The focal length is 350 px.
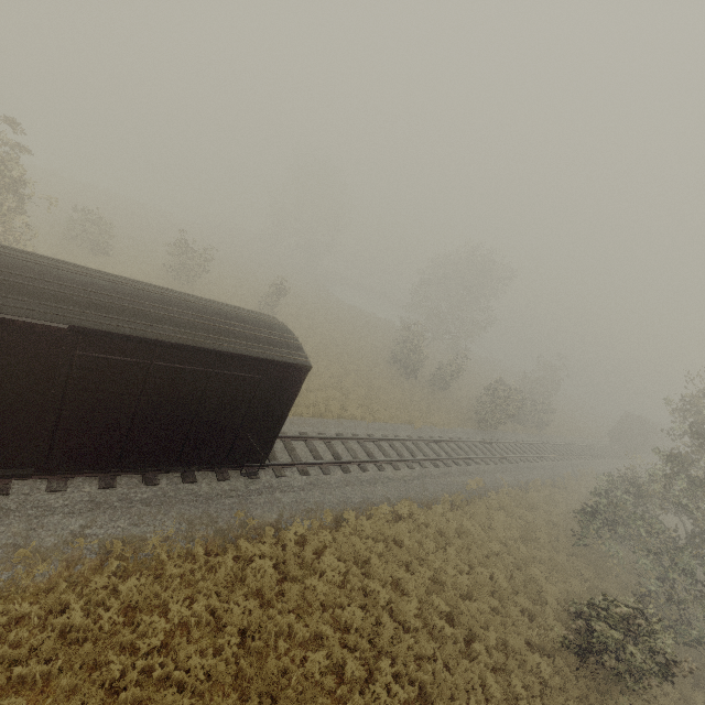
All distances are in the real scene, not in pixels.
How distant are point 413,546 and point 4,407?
39.6 feet

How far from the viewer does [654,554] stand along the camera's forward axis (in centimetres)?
1363

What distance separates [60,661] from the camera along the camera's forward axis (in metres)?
6.32

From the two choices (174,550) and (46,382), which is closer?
(46,382)

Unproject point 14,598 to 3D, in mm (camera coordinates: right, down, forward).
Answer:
(-6708, 4892, 7004)

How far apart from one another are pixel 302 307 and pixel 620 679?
1250 inches

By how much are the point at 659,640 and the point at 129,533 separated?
1580 cm

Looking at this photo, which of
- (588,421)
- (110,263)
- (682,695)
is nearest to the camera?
(682,695)

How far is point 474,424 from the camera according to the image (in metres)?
27.9

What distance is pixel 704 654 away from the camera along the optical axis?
15.3m

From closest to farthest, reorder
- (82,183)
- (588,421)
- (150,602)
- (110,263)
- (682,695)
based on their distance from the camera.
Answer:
(150,602)
(682,695)
(110,263)
(82,183)
(588,421)

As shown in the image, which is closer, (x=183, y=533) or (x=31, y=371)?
(x=31, y=371)

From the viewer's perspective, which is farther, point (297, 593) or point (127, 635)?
point (297, 593)

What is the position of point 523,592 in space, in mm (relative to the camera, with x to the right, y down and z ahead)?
(6560, 9176, 13500)

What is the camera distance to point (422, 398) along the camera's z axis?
2861 cm

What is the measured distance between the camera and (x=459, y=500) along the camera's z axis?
16.9 metres

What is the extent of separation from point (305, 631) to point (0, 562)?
6706mm

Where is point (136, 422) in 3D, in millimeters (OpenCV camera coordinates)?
(-5037, 1628, 8203)
